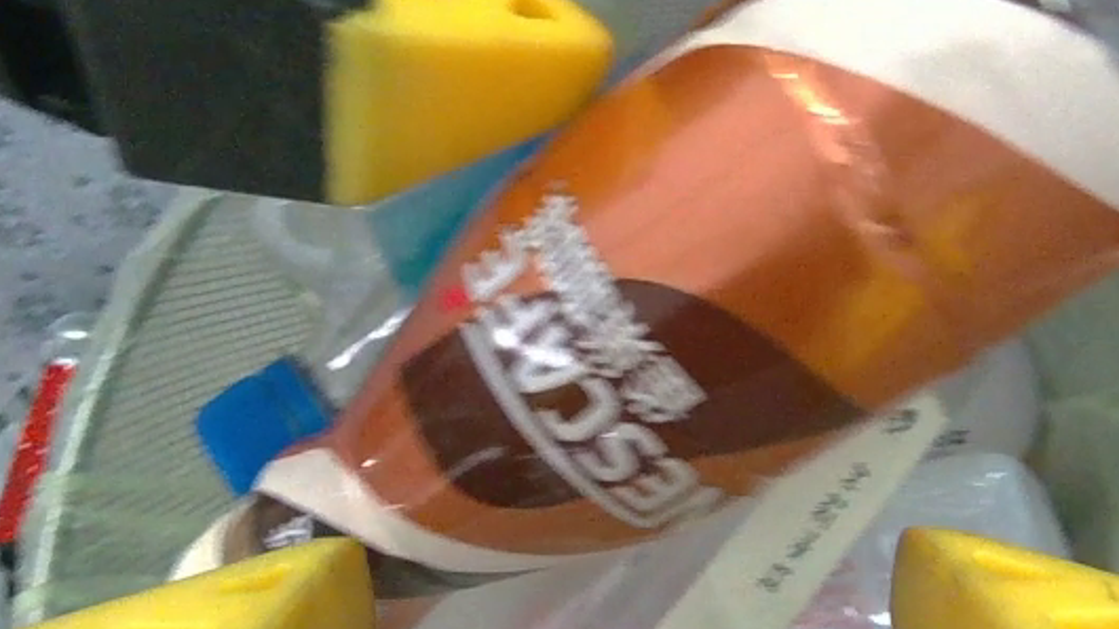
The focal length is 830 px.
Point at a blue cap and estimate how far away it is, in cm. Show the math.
Location: (264, 418)
Edges: (211, 459), (313, 380)
Size in the image = √((313 − 211)² + (459 − 380)²) = 129 px
Actual size ≈ 2.5 cm
Distance = focal length × actual size / size in the image = 830 × 2.5 / 129 = 16.1 cm
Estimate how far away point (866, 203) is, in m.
0.081
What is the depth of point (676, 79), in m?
0.095
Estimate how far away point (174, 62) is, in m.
0.095
